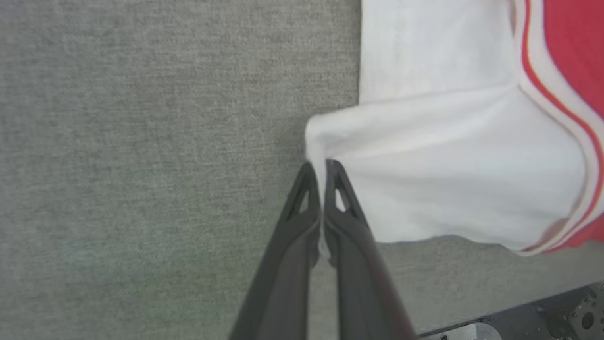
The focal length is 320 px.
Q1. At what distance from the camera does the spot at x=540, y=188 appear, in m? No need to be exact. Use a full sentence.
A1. The estimated depth of the spot at x=540, y=188 from the camera is 0.12 m.

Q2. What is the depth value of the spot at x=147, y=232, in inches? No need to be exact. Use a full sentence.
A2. In camera coordinates, the spot at x=147, y=232 has a depth of 5 in.

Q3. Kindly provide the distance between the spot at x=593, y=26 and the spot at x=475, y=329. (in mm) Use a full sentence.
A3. A straight line from the spot at x=593, y=26 to the spot at x=475, y=329 would be 395 mm long.

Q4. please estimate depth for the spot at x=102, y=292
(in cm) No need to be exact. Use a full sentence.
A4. Seen from the camera, the spot at x=102, y=292 lies at a depth of 12 cm.

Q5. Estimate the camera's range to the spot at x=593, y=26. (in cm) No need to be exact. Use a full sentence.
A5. The distance between the lens and the spot at x=593, y=26 is 13 cm.

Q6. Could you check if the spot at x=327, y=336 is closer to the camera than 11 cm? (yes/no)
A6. No

